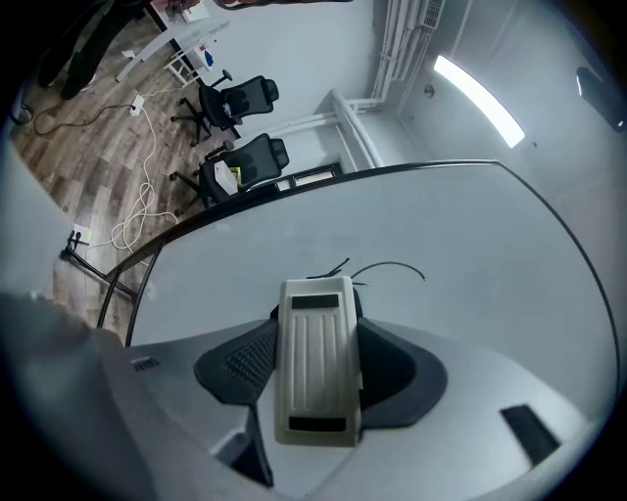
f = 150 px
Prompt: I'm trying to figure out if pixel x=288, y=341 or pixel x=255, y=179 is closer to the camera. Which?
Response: pixel x=288, y=341

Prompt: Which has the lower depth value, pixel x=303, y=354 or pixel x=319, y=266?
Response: pixel x=303, y=354

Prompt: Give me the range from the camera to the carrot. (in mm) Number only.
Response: Not in frame.

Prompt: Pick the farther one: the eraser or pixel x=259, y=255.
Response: pixel x=259, y=255

